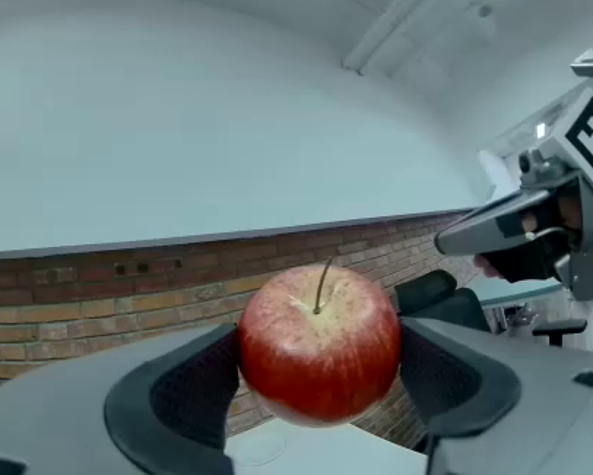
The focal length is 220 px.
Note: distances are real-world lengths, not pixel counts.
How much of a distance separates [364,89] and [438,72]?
57.51 inches

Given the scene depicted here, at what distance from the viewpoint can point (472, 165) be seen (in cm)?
216.6

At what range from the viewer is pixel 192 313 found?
690 millimetres

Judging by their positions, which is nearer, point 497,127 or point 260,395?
point 260,395

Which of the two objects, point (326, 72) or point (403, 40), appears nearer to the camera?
point (326, 72)

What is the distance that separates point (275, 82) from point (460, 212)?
215.9 centimetres

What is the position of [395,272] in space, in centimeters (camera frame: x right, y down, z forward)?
(56.4, 20.9, 118.6)

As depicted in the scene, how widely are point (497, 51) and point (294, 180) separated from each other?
3.022 meters

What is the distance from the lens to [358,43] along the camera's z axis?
1.285 meters

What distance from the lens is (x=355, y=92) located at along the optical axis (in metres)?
1.359

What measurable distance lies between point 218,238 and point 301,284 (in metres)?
0.699

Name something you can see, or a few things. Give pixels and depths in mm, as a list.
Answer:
- apple (320,344): 69 mm

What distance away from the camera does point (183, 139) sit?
27.19 inches

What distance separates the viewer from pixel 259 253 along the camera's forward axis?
0.862 meters

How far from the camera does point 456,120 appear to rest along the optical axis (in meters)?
2.302

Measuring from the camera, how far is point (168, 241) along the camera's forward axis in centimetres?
63.9

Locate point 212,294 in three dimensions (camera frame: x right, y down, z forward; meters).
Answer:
(-0.290, 0.197, 0.739)
